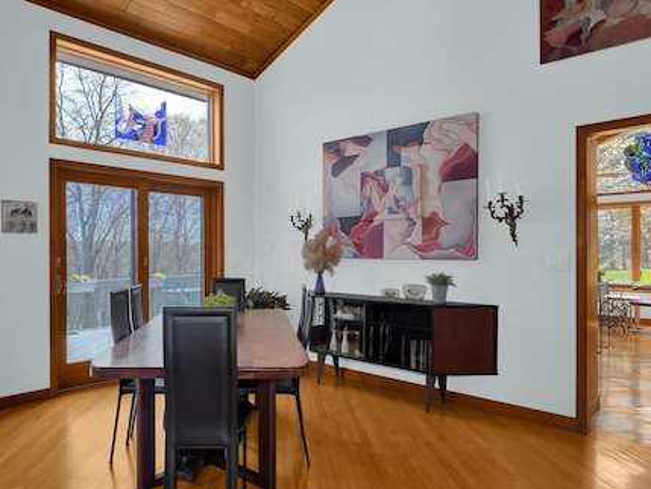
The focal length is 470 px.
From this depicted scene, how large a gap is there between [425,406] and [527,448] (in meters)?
0.85

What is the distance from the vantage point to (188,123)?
5158 millimetres

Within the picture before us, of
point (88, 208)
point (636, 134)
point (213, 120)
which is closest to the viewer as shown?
point (88, 208)

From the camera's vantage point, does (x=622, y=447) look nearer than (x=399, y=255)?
Yes

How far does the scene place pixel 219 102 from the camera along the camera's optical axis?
5.38 metres

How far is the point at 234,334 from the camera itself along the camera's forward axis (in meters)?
1.89

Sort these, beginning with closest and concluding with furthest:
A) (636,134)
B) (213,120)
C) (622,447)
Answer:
1. (622,447)
2. (213,120)
3. (636,134)

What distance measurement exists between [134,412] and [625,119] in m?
3.80

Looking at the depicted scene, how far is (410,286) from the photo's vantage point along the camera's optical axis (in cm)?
417

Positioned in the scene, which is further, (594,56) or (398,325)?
(398,325)

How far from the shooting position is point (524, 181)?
12.6 feet

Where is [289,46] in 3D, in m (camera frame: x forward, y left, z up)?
(5.44, 0.44, 2.26)

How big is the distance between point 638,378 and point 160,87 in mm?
5641

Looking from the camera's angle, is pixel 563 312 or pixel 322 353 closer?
pixel 563 312

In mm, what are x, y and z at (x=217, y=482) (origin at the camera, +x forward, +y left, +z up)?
(2525, 598, -1309)

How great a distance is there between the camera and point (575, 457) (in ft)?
10.3

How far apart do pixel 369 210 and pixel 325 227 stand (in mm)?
566

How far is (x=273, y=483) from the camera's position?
8.04 feet

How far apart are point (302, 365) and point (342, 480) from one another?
3.30ft

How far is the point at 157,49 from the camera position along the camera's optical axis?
15.5 feet

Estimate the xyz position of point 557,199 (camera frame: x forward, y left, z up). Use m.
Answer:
(3.71, -1.66, 0.32)

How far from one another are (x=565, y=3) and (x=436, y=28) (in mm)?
985

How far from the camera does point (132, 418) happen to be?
295 cm
